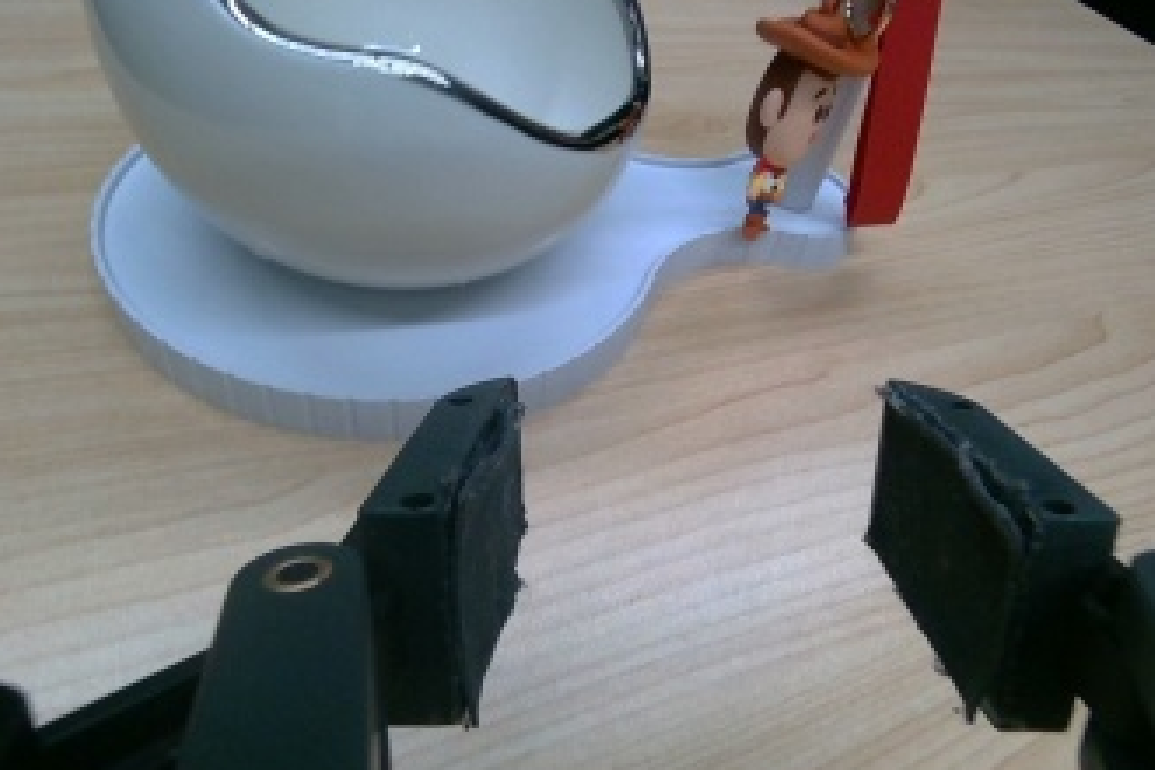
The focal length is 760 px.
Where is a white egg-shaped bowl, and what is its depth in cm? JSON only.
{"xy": [386, 120], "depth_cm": 15.2}
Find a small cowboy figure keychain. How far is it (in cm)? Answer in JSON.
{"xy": [824, 40], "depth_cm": 21.9}
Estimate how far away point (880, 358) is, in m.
0.26
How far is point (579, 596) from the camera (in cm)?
17.9
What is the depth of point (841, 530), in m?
0.21
